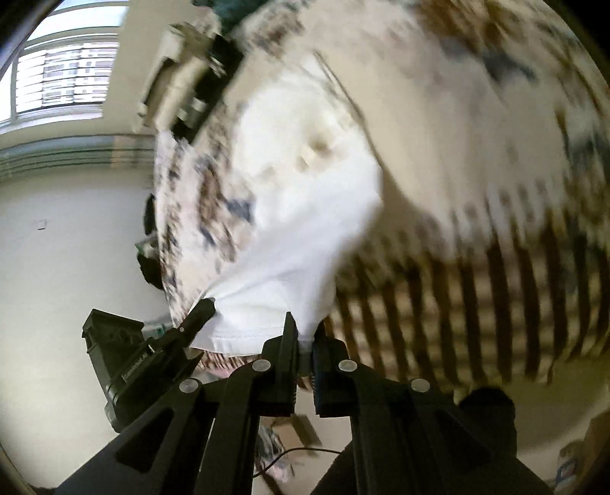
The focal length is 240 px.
(1) Compute the depth of pixel (268, 141) in camera coordinates. (Unit: inches)
Solution: 11.6
(2) What's farther from the viewpoint: pixel (199, 156) or pixel (177, 271)?
Solution: pixel (177, 271)
(3) What's the camera-distance offset of pixel (263, 187) beyond pixel (459, 369) in inches?
Solution: 6.3
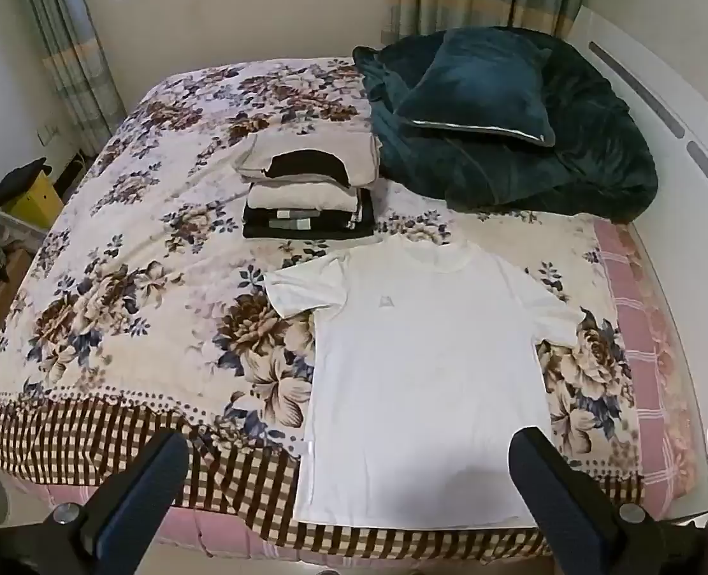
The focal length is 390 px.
(4) Compute the depth of pixel (296, 574) in camera coordinates. (Unit: inches)
Solution: 39.0
(5) What's farther from the viewpoint: pixel (195, 426) or pixel (67, 143)?
Solution: pixel (67, 143)
(6) What's the camera-distance offset of pixel (368, 58) beyond pixel (396, 118) in inches?
Solution: 14.2
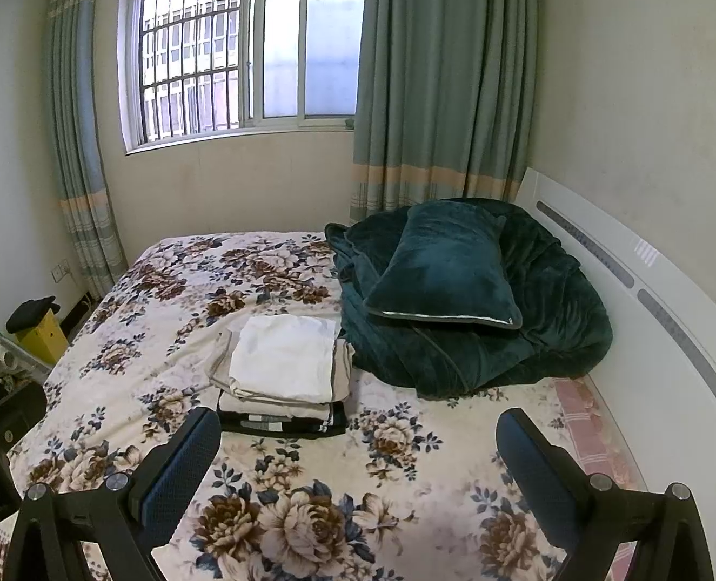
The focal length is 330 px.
(7) Compute the depth of pixel (275, 122) in camera coordinates. (Unit: inches)
Solution: 73.3
(8) What's farther from the viewpoint: pixel (107, 179) or pixel (578, 279)?
Solution: pixel (107, 179)
